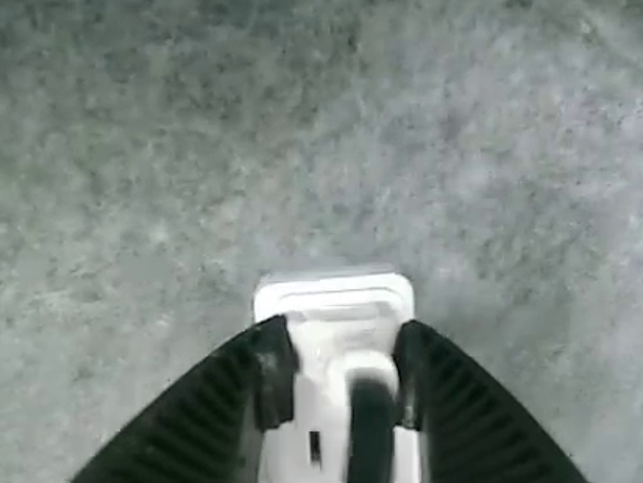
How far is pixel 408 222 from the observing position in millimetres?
150

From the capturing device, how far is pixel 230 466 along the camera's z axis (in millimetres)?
98

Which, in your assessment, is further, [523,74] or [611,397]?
[611,397]

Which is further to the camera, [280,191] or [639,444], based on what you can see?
[639,444]

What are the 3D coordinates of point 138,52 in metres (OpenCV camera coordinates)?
(-0.034, -0.035, 0.133)

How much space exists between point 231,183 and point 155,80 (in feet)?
0.08

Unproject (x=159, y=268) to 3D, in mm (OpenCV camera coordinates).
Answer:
(-33, 5, 147)

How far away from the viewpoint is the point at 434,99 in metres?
0.14

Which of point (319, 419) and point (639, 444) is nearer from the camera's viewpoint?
point (319, 419)

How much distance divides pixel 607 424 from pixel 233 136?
116 mm

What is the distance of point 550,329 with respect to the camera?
16.4 centimetres

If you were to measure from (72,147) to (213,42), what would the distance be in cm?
3.3

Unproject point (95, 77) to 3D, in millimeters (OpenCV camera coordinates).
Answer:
(-42, -30, 133)

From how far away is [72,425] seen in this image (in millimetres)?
156

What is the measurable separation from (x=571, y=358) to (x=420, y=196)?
0.187ft

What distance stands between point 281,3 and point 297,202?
39 millimetres

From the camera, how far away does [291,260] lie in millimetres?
150

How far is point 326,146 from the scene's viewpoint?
14.3 cm

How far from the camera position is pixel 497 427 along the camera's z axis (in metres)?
0.10

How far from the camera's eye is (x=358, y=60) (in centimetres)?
13.8

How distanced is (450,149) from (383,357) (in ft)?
0.16
